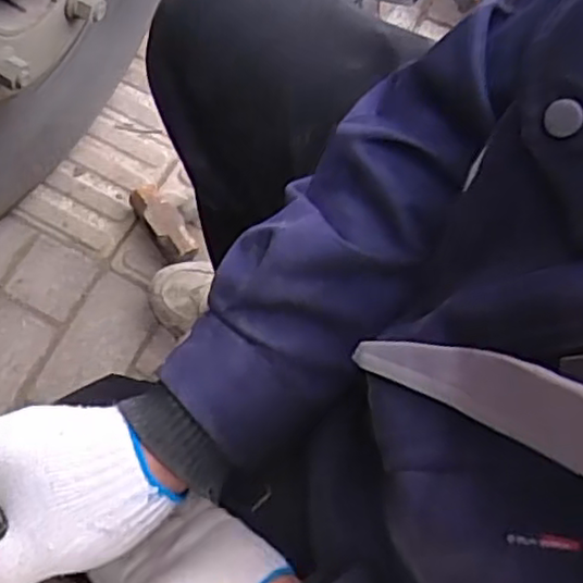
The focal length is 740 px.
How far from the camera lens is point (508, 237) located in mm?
309

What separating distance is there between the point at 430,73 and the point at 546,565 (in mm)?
252

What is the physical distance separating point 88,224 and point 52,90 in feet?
0.649

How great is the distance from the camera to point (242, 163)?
0.526 m

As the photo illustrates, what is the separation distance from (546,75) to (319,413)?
0.223m

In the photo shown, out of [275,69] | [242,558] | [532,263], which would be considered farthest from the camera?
[275,69]

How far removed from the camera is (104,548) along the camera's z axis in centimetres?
37.5

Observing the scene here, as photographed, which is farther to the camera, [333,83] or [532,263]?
[333,83]

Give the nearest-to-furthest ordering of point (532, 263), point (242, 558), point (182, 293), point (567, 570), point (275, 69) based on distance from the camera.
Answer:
point (567, 570) → point (532, 263) → point (242, 558) → point (275, 69) → point (182, 293)

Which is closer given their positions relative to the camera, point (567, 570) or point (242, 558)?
point (567, 570)

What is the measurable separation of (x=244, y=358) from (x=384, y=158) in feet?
0.431

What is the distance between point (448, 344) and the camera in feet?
1.004

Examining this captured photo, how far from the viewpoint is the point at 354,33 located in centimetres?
50.2

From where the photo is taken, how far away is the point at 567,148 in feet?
0.944

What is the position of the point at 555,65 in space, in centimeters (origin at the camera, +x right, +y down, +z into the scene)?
(9.7, -8.4, 28.7)

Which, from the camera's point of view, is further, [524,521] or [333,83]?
[333,83]

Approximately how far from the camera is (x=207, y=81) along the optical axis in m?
0.510

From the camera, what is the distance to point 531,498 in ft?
0.875

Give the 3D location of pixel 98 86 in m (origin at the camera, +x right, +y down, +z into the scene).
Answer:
(-0.245, -0.261, 0.909)

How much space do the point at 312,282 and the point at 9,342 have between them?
61.6 centimetres

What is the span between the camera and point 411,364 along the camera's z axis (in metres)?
0.314

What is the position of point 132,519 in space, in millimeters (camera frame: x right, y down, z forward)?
(-82, 117, 379)

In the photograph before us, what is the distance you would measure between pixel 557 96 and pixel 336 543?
0.274 meters
